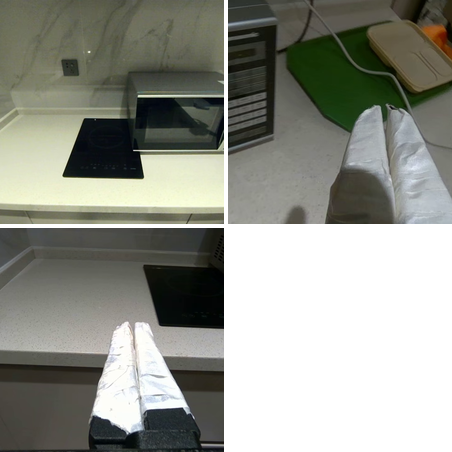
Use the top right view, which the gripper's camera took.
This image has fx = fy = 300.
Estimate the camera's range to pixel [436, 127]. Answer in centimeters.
Close to 68.6 centimeters.
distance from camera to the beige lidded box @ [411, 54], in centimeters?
Roughly 79.0 centimeters.
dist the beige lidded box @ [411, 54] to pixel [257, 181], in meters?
~0.506 meters
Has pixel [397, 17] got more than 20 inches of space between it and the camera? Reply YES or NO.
YES
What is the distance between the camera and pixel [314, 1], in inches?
It's roughly 33.6 inches from the lens.
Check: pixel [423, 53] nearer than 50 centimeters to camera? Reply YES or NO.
NO
